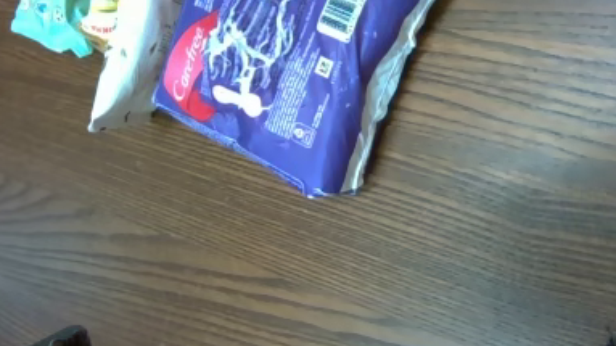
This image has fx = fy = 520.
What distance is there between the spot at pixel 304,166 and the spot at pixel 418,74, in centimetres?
It comes to 8.3 centimetres.
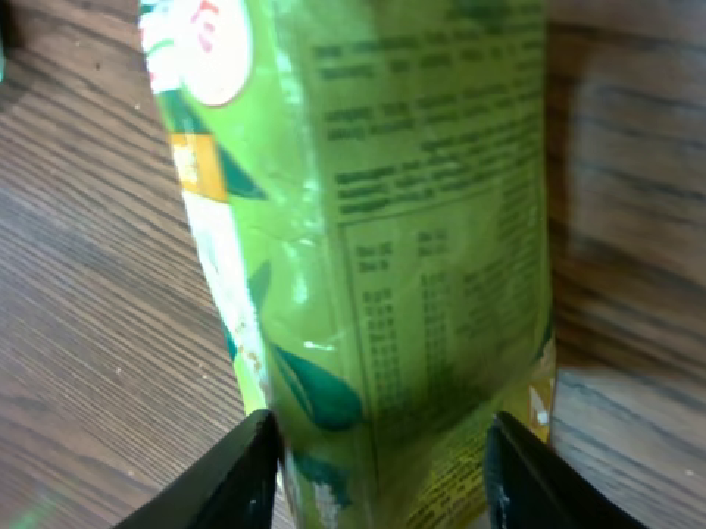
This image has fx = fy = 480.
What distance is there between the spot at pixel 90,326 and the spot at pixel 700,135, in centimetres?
It comes to 19.2 centimetres.
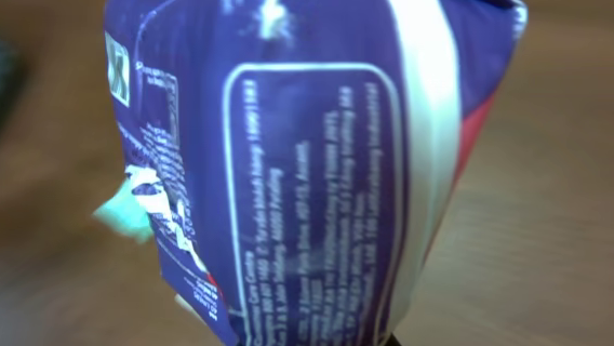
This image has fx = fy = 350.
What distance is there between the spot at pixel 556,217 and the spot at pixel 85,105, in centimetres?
It comes to 66.0 centimetres.
